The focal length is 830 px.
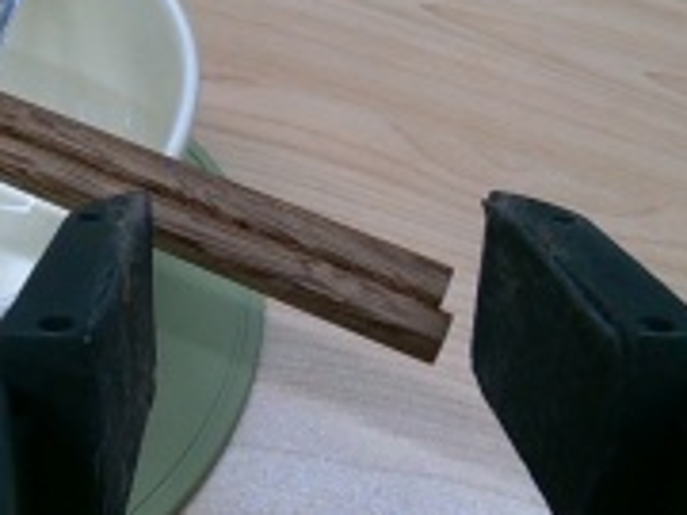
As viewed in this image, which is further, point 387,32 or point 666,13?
point 666,13

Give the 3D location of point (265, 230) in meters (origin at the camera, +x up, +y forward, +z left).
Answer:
(0.003, 0.100, 0.010)

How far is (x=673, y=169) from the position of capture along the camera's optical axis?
0.825 feet

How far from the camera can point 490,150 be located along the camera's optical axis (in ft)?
0.803

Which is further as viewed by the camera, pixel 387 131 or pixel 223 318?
pixel 387 131

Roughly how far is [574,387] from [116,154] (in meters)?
0.064

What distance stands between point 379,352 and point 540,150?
0.089 m

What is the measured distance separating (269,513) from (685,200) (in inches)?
5.93

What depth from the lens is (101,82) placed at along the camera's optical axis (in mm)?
178

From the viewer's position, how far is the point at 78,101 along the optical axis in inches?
7.24

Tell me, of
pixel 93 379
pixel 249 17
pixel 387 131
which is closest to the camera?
pixel 93 379

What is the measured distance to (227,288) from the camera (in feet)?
0.637

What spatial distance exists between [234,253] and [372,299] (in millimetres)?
17

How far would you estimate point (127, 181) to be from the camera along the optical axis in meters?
0.107

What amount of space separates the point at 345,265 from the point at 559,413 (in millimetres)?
29

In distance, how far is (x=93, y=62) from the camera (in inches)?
6.95

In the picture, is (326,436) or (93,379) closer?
(93,379)

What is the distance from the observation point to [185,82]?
0.138 metres

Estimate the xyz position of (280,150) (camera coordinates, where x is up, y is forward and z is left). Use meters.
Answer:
(0.030, 0.230, 0.018)

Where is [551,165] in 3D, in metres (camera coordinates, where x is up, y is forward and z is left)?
(0.026, 0.244, -0.058)

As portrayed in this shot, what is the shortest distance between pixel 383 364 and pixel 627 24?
0.552ft

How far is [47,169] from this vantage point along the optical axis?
0.109 metres

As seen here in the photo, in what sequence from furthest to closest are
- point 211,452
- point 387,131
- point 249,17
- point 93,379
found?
1. point 249,17
2. point 387,131
3. point 211,452
4. point 93,379
